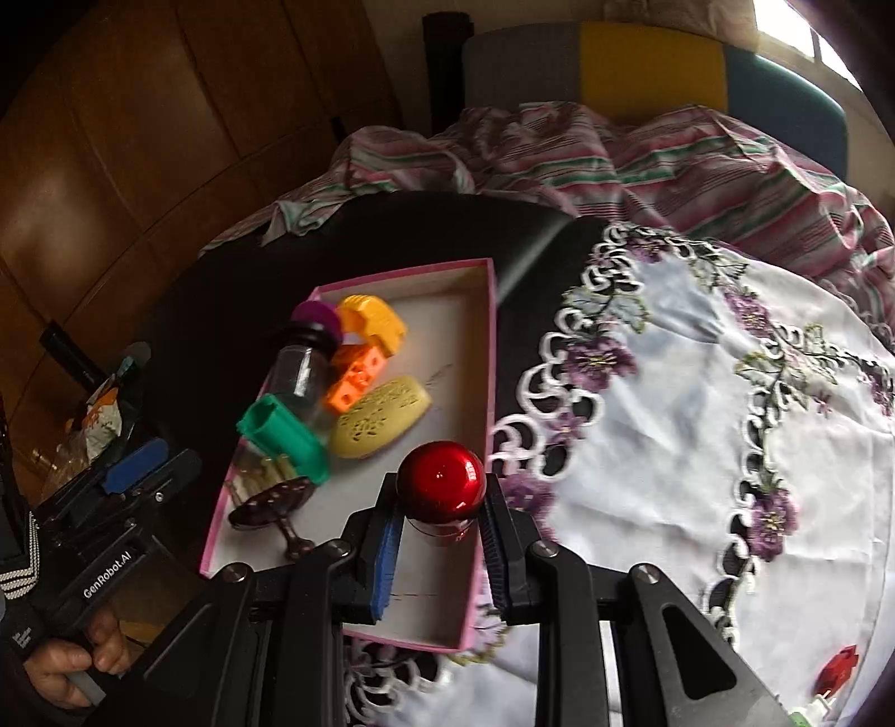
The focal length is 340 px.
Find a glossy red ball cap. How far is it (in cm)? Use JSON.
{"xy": [441, 485], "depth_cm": 10.3}
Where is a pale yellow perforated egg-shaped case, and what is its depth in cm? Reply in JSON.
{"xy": [382, 417], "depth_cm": 22.2}
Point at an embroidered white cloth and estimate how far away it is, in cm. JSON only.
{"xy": [698, 391], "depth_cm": 20.9}
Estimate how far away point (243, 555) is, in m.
0.210
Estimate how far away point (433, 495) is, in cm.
10.1
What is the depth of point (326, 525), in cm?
21.3
